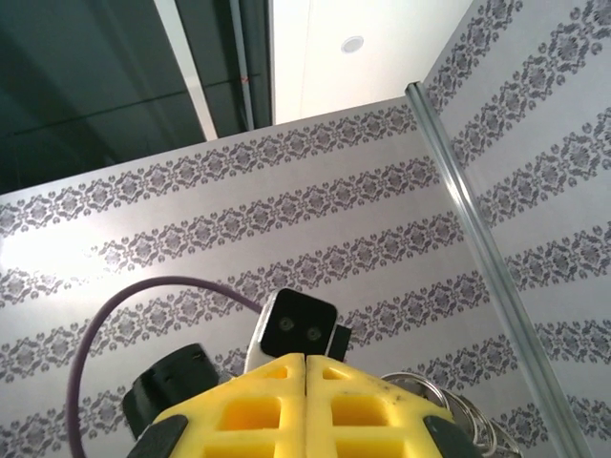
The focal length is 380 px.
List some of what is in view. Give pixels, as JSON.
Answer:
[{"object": "keyring", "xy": [460, 405]}]

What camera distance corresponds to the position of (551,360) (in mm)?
698

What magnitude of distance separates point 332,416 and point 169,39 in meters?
2.153

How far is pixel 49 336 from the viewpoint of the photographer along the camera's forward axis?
0.676m

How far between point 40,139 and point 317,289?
154.60 inches

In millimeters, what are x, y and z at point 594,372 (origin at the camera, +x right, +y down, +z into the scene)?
(476, 231, 613)

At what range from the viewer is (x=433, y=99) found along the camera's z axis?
0.826m

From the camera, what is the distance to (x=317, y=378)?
0.077 metres

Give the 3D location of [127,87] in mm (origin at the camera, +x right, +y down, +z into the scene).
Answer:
(-1563, -1279, 3266)

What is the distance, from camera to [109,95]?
332.5cm

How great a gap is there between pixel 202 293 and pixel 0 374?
372mm

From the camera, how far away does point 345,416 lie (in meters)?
0.072

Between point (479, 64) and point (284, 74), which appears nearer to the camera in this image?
point (479, 64)

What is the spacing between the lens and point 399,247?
775 millimetres

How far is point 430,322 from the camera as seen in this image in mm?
742

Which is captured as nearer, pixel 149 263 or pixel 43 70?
pixel 149 263

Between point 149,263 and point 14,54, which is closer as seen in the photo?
point 149,263

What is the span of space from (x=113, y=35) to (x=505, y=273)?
10.014 ft
